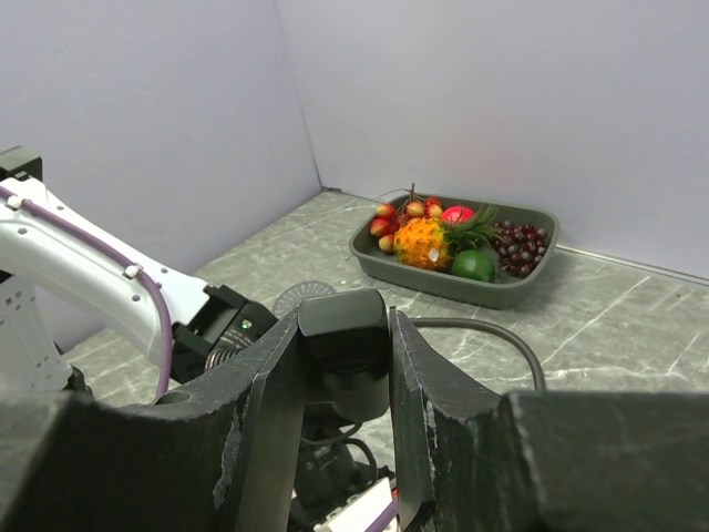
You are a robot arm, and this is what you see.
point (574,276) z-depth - 29.5 in
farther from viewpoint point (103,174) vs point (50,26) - point (103,174)
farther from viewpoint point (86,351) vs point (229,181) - point (229,181)
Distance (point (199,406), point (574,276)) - 30.9 in
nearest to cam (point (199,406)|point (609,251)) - point (199,406)
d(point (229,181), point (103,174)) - 10.6 in
